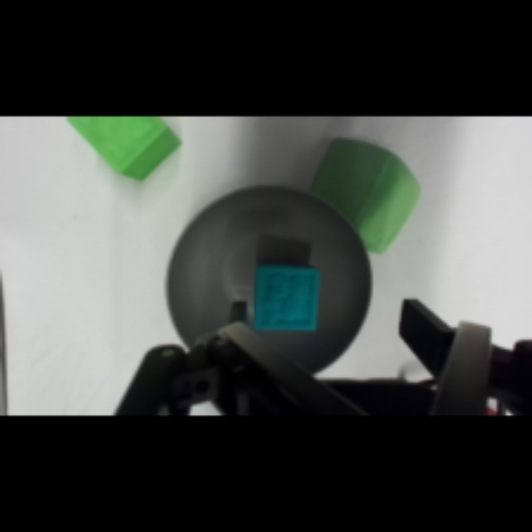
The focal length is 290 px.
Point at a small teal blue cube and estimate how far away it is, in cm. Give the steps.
Position in the image: (286, 298)
Edges: (255, 298), (317, 298)
Span in pixels = 317 − 255 = 62 px
True span ≈ 5.4 cm
Distance = focal length × true span / span in pixels = 290 × 5.4 / 62 = 25.3 cm
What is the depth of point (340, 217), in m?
0.245
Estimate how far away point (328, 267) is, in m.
0.289
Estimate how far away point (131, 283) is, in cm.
29.8
